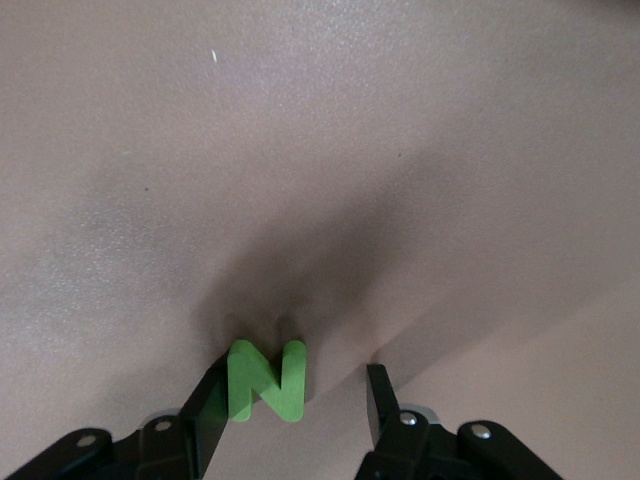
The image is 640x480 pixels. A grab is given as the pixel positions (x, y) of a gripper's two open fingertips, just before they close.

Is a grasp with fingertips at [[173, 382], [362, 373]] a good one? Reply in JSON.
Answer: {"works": true}

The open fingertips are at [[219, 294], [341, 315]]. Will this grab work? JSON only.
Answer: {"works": false, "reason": "misses"}

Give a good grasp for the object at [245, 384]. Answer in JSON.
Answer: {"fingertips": [[203, 380], [331, 376]]}

